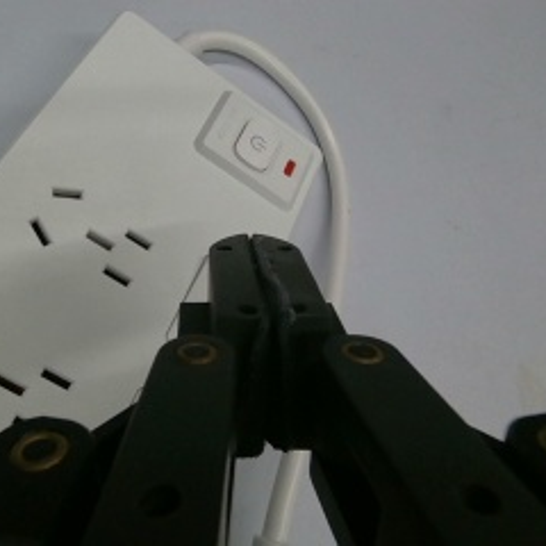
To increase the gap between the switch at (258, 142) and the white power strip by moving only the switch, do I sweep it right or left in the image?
right
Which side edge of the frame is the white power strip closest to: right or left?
left
